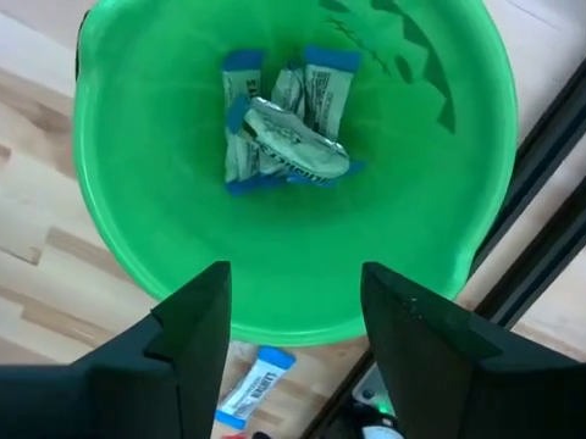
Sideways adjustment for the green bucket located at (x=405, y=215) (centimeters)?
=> Right: 5.8 centimeters.
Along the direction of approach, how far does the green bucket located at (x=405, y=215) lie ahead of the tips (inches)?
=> ~3.6 inches.
